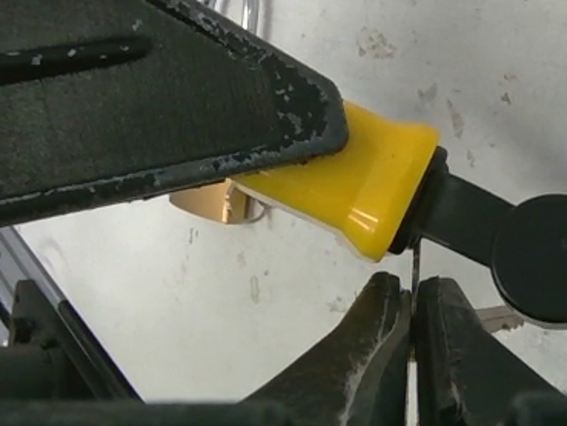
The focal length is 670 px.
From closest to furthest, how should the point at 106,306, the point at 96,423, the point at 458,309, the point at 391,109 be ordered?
the point at 96,423
the point at 458,309
the point at 391,109
the point at 106,306

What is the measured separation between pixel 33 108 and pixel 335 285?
16.4 centimetres

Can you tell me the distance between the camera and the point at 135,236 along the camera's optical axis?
41.1cm

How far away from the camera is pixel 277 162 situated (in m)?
0.118

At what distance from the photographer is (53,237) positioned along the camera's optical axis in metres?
0.527

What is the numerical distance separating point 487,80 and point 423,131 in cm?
8.8

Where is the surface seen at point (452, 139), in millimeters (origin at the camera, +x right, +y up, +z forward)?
(55, 24, 213)

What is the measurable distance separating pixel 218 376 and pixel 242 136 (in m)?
0.236

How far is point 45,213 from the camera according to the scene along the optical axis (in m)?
0.111

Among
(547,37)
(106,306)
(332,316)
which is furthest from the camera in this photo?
(106,306)

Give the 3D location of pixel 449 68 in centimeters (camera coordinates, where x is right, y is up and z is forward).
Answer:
(5.5, 4.8, 21.4)

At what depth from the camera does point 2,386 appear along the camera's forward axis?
0.445 metres

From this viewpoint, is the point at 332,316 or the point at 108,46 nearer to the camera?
the point at 108,46

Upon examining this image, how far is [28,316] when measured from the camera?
53.2 centimetres

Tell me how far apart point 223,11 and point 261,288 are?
0.134m

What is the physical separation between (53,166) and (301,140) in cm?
4.0

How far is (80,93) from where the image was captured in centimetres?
11.6

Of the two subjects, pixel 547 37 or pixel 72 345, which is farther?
pixel 72 345

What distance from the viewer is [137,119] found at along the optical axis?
116mm

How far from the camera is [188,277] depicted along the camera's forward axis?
35.9 cm

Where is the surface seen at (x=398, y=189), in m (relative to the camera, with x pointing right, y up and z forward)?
(0.021, 0.004, 0.122)

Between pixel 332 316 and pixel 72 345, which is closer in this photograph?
pixel 332 316

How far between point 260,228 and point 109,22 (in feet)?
0.635
